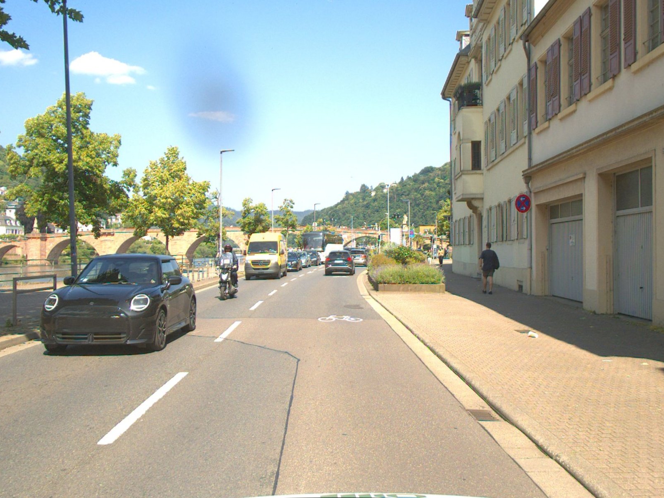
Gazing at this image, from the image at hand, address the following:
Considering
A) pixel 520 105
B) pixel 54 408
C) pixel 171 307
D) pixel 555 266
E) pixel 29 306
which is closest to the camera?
pixel 54 408

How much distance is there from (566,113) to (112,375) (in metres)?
14.0

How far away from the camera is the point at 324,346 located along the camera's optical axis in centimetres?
1050

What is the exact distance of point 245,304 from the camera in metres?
18.7

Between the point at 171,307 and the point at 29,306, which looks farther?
the point at 29,306

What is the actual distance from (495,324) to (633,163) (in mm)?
4252

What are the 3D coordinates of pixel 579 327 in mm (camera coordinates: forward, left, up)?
(13068, -4841, -1462)

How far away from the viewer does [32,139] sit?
31.2m

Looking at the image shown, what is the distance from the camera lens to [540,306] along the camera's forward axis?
57.5 ft

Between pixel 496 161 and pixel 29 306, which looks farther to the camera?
pixel 496 161

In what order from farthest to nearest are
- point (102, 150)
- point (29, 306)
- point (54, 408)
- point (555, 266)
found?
point (102, 150) > point (555, 266) > point (29, 306) > point (54, 408)

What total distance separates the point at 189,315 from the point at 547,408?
304 inches

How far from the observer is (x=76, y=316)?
9.88 metres

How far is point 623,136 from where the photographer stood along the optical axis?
1380 centimetres

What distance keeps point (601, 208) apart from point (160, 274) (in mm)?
10052

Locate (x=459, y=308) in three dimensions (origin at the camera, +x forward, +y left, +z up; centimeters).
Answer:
(1728, -329, -147)

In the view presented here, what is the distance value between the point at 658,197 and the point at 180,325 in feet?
29.9

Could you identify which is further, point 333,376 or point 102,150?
point 102,150

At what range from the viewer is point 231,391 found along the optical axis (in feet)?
23.6

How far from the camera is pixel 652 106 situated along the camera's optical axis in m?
12.9

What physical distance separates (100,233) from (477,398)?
29.1 m

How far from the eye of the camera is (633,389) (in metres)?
7.22

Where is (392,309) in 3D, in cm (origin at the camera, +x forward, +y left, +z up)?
(1686, -152, -145)
